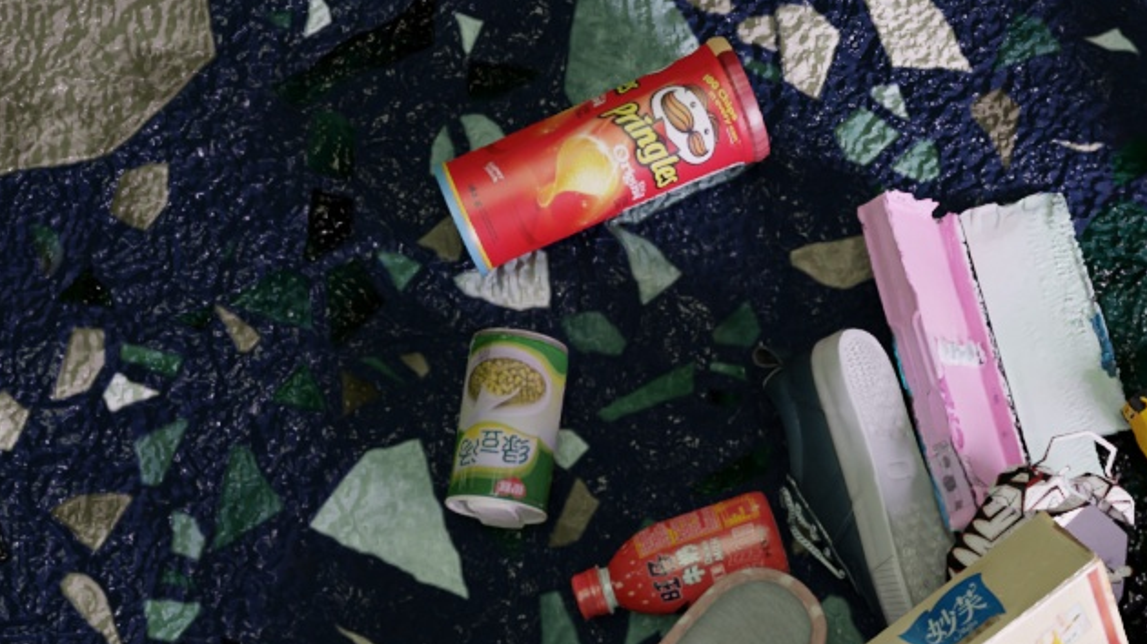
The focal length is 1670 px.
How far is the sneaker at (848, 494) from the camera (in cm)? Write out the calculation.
Edges: (816, 342), (905, 613)
Actual span across the line of sight: about 18.4 cm
Span in pixels = sqrt((905 - 816)^2 + (613 - 342)^2) = 285 px
Depth = focal length * actual span / span in pixels = 1670 * 18.4 / 285 = 107.8 cm
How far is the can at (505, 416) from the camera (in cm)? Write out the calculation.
Edges: (523, 329), (493, 527)
Actual span across the line of sight: about 13.3 cm
Span in pixels = sqrt((523 - 493)^2 + (527 - 329)^2) = 200 px
Depth = focal length * actual span / span in pixels = 1670 * 13.3 / 200 = 111.1 cm
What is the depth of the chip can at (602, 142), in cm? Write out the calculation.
Edges: (452, 218), (755, 93)
Actual span across the line of sight: about 22.2 cm
Span in pixels = sqrt((755 - 452)^2 + (218 - 93)^2) = 328 px
Depth = focal length * actual span / span in pixels = 1670 * 22.2 / 328 = 113.0 cm
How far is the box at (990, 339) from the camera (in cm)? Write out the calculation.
Edges: (874, 197), (967, 524)
Actual span across the line of sight: about 22.6 cm
Span in pixels = sqrt((967 - 874)^2 + (524 - 197)^2) = 340 px
Depth = focal length * actual span / span in pixels = 1670 * 22.6 / 340 = 111.0 cm
